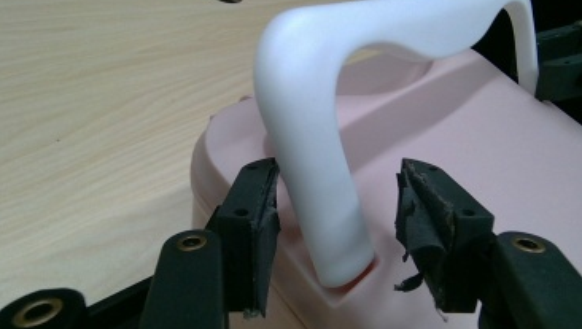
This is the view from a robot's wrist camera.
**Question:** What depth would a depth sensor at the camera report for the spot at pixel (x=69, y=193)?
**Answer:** approximately 254 mm

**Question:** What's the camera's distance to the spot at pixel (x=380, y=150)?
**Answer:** approximately 139 mm

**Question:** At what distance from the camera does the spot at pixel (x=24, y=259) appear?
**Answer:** approximately 220 mm

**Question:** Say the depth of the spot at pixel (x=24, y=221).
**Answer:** approximately 234 mm

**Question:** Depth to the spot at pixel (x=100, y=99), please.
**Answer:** approximately 316 mm

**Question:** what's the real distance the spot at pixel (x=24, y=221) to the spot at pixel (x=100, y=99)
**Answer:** approximately 126 mm

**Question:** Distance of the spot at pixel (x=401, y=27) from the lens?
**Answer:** approximately 94 mm

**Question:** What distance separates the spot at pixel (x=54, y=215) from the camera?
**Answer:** approximately 242 mm

